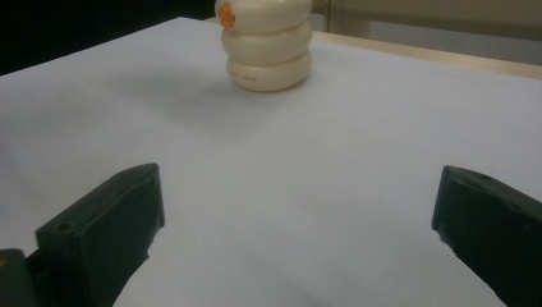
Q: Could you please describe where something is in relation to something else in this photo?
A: The cream-coloured object with stacked rings is on the white surface.
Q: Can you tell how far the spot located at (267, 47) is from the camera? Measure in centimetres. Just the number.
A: 28.6
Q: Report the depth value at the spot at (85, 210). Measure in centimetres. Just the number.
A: 6.1
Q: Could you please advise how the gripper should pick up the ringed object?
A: Gently, around its sides
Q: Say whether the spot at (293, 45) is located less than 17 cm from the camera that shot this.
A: no
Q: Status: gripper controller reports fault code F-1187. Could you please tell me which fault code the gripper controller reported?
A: F-1187
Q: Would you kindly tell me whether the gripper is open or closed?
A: It is open
